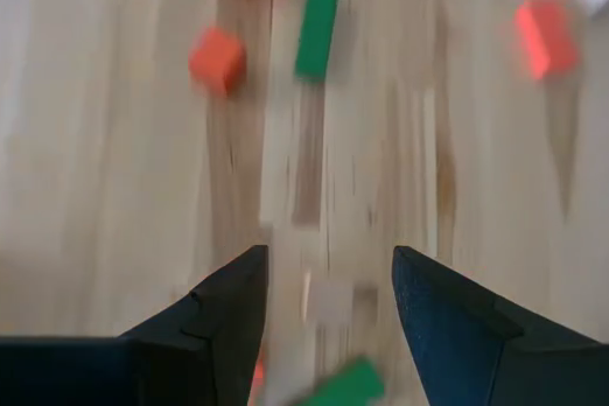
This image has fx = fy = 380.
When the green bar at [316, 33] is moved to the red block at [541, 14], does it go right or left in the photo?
Right
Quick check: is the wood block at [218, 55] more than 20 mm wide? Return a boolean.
True
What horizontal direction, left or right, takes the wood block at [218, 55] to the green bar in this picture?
Right
